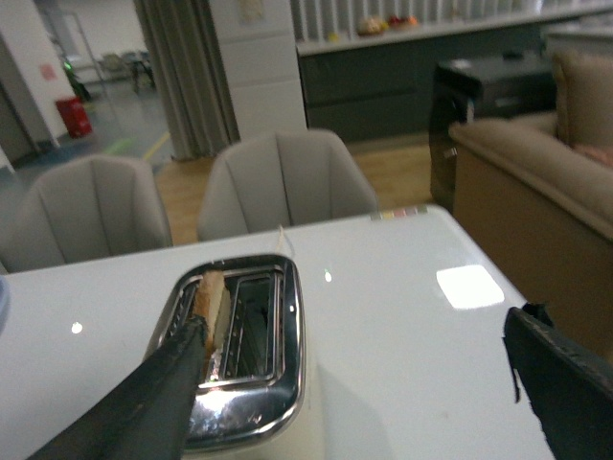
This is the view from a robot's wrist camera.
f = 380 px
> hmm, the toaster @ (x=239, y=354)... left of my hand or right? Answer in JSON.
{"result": "left"}
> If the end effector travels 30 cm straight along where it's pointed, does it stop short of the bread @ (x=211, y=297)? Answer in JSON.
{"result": false}
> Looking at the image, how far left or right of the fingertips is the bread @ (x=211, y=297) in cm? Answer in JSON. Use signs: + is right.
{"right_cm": -10.2}
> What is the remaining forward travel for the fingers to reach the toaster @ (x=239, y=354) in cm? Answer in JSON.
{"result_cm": 19.1}
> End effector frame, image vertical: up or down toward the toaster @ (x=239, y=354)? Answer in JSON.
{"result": "down"}
